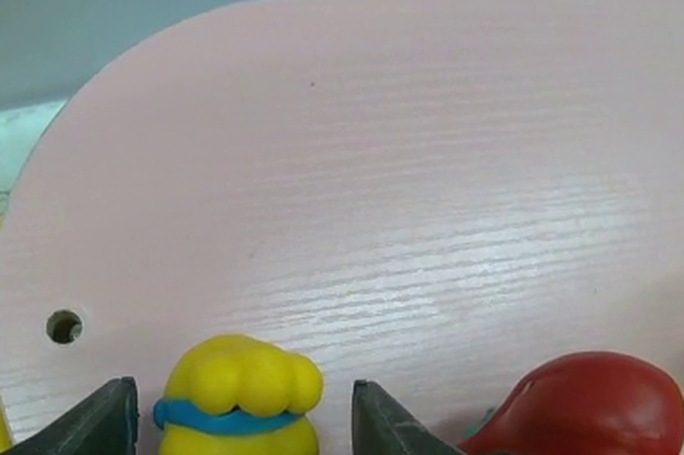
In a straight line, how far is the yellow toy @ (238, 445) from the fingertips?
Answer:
The gap is 2.3 centimetres.
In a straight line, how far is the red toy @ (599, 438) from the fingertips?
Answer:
The gap is 7.0 centimetres.
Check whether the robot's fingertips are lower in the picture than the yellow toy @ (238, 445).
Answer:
No.
